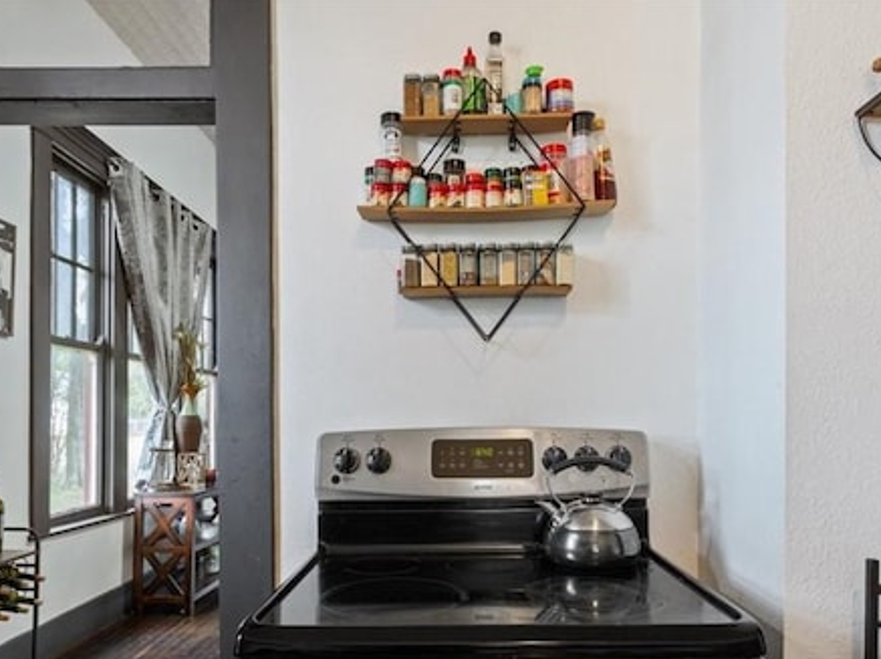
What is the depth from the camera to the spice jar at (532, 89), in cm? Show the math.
Edges: (532, 64), (532, 113)
Real size across the view ~ 10.7 cm
Size in the image = 113 - 64 = 49 px
Focal length ~ 770 px
Depth = focal length * real size / size in the image = 770 * 10.7 / 49 = 168.1 cm
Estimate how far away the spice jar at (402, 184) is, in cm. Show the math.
Edges: (406, 159), (400, 205)
Real size across the view ~ 10.2 cm
Size in the image = sqrt((406 - 400)**2 + (205 - 159)**2) = 46 px
Depth = focal length * real size / size in the image = 770 * 10.2 / 46 = 170.7 cm
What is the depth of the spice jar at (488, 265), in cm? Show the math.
Edges: (488, 245), (488, 286)
Real size across the view ~ 9.1 cm
Size in the image = 286 - 245 = 41 px
Depth = focal length * real size / size in the image = 770 * 9.1 / 41 = 170.9 cm
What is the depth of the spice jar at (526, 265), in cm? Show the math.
Edges: (526, 244), (526, 284)
Real size across the view ~ 8.8 cm
Size in the image = 284 - 244 = 40 px
Depth = focal length * real size / size in the image = 770 * 8.8 / 40 = 169.4 cm
